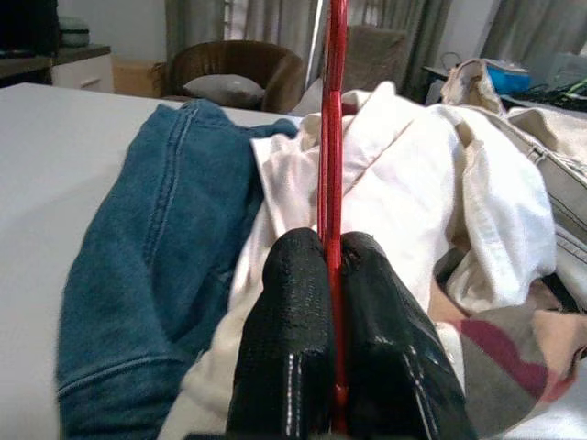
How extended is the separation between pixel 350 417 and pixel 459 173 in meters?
0.233

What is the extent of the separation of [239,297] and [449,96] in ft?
1.239

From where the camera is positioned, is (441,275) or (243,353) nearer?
(243,353)

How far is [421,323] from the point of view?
6.6 cm

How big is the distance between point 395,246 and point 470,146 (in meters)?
0.117

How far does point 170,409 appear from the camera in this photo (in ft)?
0.400

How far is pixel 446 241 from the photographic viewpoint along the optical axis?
23.8 cm

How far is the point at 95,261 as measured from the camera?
15.9 cm

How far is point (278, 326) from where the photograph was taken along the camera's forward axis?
0.060 metres

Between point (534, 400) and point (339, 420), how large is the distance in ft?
0.417

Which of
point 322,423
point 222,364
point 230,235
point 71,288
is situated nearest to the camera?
point 322,423

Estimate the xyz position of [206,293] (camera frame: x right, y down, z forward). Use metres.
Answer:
(-0.047, 0.038, 0.198)

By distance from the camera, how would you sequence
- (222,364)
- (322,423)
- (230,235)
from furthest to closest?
(230,235) > (222,364) > (322,423)

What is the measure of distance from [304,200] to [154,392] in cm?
13.7

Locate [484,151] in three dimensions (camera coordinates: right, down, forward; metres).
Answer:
(0.127, -0.047, 0.251)

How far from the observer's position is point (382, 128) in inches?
10.06

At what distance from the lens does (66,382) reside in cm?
12.6

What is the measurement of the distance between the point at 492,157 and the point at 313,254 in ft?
0.712

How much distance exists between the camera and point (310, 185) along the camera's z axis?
235mm

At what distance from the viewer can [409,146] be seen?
0.245 metres

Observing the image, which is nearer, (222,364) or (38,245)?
(222,364)

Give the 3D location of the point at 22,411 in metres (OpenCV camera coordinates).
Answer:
(-0.121, 0.084, 0.166)

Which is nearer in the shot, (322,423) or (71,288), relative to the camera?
(322,423)
